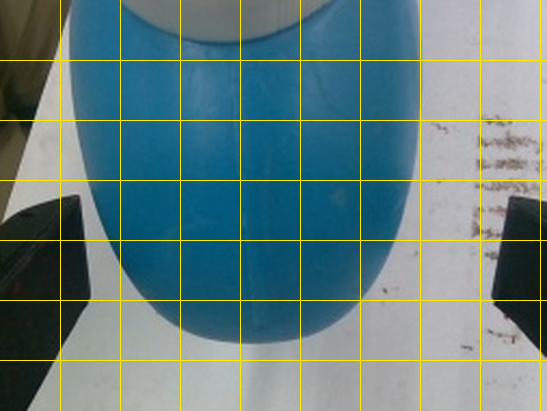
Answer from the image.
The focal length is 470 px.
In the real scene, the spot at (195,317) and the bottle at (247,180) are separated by one inch, point to point.
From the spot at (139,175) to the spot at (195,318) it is one inch.
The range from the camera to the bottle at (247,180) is two inches.
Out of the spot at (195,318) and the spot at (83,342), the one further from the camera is the spot at (83,342).
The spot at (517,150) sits nine inches from the camera.
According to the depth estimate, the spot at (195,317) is three inches from the camera.
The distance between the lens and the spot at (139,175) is two inches.
